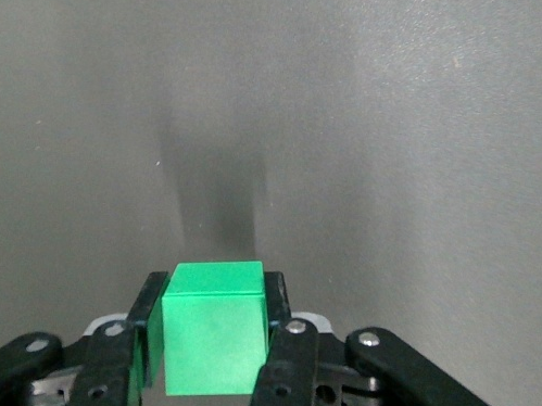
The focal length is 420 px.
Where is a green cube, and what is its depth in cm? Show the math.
Pixel: (214, 302)
Opposite edges: (164, 329), (266, 327)
Size in the image = √((266 - 164)² + (329 - 327)²) = 102 px
Real size ≈ 3.1 cm
Distance from the camera = focal length · real size / size in the image = 420 · 3.1 / 102 = 12.8 cm
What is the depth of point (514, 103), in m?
0.17
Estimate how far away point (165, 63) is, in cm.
20.3
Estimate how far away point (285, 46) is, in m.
0.19
